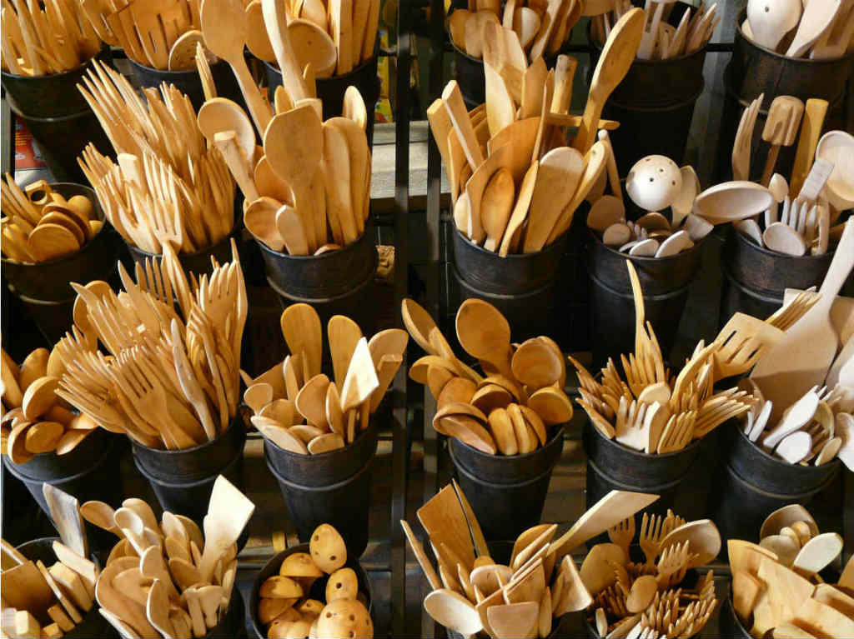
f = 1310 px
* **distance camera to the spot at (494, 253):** 1.59 metres
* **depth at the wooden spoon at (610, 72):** 1.58 metres
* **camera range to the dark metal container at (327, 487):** 1.54 metres
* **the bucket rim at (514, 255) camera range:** 1.58 metres
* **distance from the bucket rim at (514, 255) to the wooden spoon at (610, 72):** 0.25 metres
